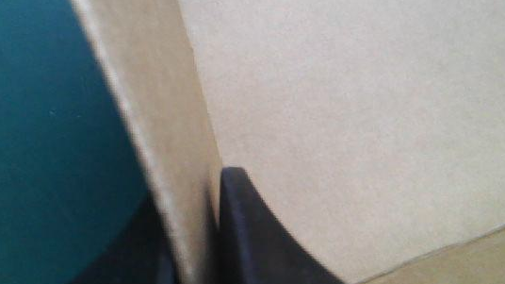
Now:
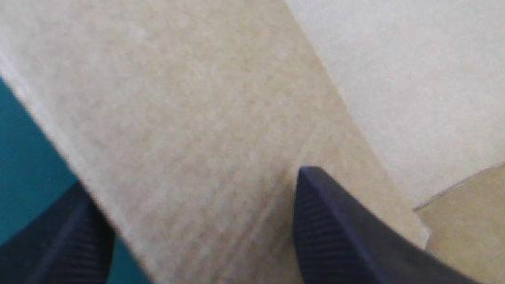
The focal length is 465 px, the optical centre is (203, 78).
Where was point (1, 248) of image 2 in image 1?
on the gripper
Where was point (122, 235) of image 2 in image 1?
moved
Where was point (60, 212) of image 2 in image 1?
on the gripper
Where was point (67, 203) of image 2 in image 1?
on the gripper
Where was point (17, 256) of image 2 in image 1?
on the gripper
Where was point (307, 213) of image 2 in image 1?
on the gripper
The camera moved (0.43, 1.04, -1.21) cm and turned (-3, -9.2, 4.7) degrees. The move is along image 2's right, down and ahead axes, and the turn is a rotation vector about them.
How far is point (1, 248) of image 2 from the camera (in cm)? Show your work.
Same point in image 1: it moves with the camera, so can't triangulate
Depth by eye ~ 8.0 cm
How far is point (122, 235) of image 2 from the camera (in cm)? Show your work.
Same point in image 1: it moved, so can't triangulate
Depth by eye ~ 9.1 cm
